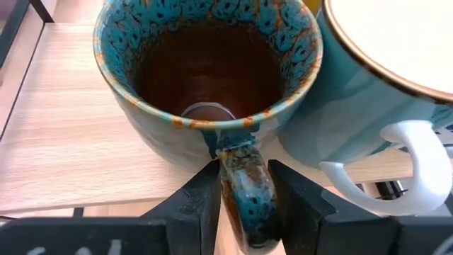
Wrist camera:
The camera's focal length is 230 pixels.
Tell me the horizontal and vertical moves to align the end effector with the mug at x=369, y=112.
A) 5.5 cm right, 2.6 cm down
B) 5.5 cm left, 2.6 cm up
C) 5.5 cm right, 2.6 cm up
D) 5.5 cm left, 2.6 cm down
C) 5.5 cm right, 2.6 cm up

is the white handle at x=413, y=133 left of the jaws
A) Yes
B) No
B) No

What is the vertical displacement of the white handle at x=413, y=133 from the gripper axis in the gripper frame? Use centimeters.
2.0 cm up.

